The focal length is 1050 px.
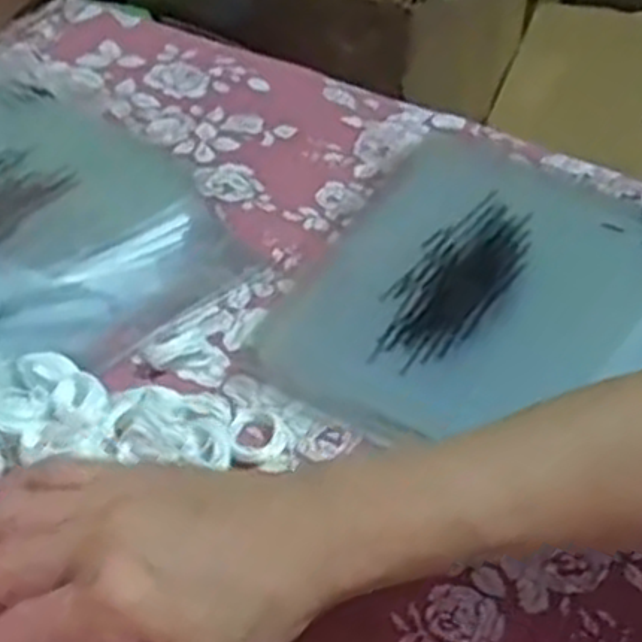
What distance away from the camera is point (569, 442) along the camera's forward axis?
14.99 inches

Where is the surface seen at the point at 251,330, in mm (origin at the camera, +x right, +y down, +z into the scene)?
(-37, 5, 566)

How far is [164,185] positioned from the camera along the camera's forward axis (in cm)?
64.6

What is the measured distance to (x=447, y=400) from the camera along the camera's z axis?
52.4 cm

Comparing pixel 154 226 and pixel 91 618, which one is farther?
pixel 154 226

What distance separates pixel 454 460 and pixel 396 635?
0.329ft

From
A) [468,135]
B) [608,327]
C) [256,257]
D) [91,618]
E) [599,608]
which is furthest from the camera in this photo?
[468,135]

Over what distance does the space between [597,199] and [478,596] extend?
27.5 centimetres

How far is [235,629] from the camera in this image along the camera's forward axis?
356mm

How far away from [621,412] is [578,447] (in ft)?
0.074

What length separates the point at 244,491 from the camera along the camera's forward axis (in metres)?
0.386

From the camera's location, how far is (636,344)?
545mm

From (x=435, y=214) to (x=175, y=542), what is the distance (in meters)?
0.306

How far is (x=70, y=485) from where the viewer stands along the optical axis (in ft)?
1.290

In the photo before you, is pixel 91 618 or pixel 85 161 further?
pixel 85 161

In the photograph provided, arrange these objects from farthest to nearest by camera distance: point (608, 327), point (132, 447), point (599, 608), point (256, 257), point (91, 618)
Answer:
point (256, 257) → point (608, 327) → point (132, 447) → point (599, 608) → point (91, 618)

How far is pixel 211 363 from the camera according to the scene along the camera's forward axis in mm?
552

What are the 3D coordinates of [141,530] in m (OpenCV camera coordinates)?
(-0.062, 0.072, 0.362)

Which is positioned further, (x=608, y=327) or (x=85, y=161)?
(x=85, y=161)

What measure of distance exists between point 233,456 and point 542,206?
0.241 m

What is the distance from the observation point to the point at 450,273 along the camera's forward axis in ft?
1.887

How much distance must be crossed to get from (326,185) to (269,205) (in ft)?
0.125

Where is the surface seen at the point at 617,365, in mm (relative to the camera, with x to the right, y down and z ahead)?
(157, 23, 544)
